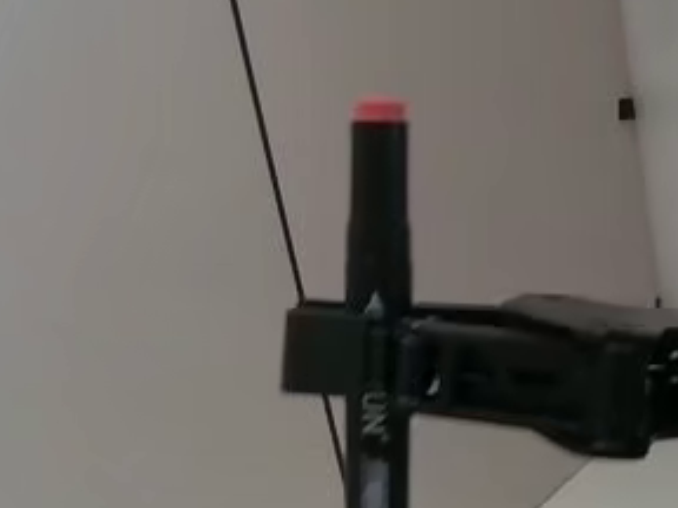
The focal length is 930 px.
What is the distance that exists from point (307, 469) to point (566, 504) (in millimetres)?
243

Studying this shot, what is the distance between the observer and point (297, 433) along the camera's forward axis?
487mm

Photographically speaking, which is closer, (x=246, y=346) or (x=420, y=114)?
(x=246, y=346)

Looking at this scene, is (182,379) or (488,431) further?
(488,431)

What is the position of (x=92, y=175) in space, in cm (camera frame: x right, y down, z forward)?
(-10.2, -3.3, 41.2)

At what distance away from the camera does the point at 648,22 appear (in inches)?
28.40

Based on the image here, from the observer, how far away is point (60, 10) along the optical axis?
402 mm

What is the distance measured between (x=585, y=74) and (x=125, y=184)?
0.410 metres

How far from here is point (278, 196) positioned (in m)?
0.485

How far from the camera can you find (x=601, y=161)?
71.7 cm

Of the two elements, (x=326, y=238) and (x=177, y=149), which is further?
(x=326, y=238)

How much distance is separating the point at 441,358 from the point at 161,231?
0.258m

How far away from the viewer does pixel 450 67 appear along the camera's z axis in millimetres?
583

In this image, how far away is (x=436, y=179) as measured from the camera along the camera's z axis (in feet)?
1.878

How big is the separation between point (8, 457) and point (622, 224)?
0.517 metres

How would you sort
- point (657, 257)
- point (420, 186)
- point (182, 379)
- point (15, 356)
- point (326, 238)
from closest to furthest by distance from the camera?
1. point (15, 356)
2. point (182, 379)
3. point (326, 238)
4. point (420, 186)
5. point (657, 257)

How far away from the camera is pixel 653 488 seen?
0.645m

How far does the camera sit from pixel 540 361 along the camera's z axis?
0.191 meters

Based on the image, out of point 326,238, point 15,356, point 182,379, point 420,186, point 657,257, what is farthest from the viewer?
point 657,257

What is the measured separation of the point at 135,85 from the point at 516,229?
300 mm

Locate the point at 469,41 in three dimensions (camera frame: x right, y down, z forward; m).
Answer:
(0.085, -0.139, 0.597)

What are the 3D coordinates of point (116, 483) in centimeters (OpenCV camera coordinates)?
(-9.2, 9.7, 41.5)

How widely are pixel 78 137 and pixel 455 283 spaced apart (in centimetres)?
26.1
